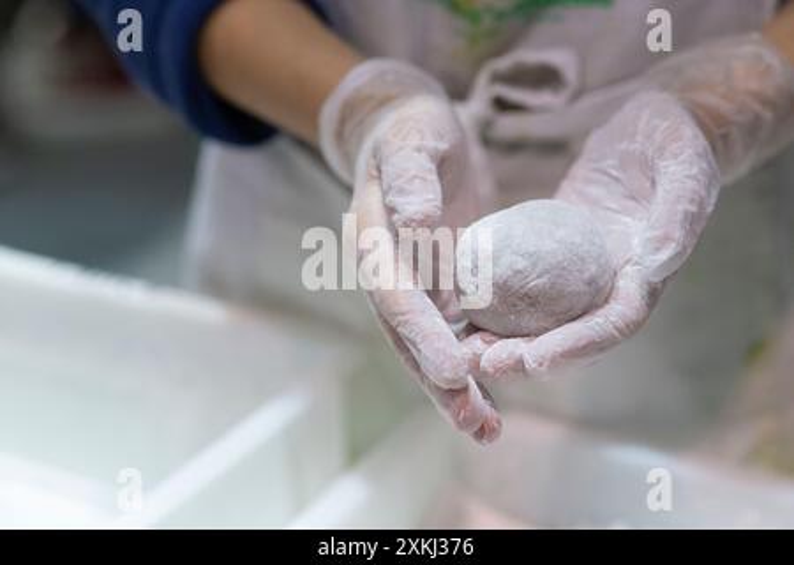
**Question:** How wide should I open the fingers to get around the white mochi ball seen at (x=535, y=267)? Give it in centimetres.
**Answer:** Close to 7.0 centimetres.

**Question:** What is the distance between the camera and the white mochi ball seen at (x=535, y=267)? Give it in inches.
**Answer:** The camera is 28.4 inches from the white mochi ball seen at (x=535, y=267).

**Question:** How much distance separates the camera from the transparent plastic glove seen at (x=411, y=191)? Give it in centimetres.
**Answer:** 74.4 centimetres, roughly.

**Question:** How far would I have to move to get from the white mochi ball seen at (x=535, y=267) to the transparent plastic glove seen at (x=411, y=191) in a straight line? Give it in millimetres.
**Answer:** Estimated: 70 millimetres.

